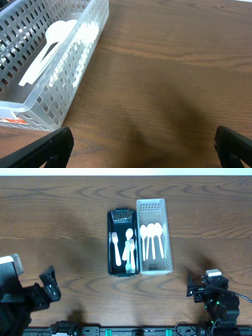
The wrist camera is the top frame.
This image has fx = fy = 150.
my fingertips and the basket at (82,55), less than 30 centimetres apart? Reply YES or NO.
YES
